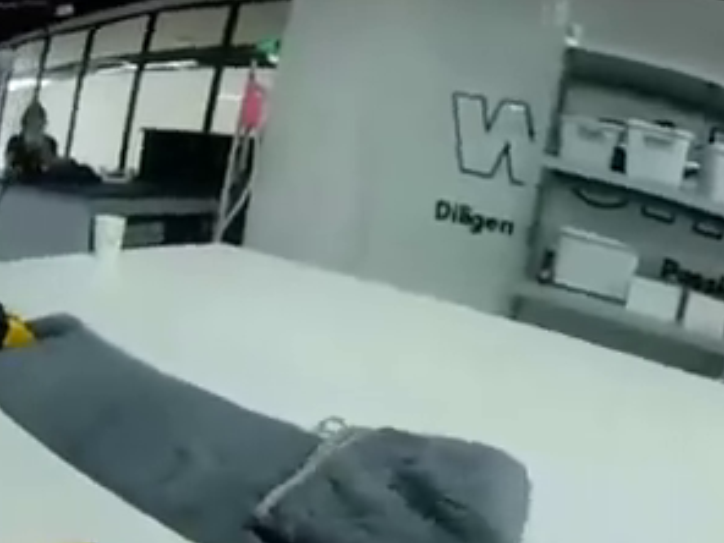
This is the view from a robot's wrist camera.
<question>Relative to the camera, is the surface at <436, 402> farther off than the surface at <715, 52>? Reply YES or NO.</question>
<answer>NO</answer>
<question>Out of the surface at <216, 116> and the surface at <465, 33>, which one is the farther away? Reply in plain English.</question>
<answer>Probably the surface at <216, 116>.</answer>
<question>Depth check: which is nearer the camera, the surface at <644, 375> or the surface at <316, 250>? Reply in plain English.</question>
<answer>I'd say the surface at <644, 375>.</answer>
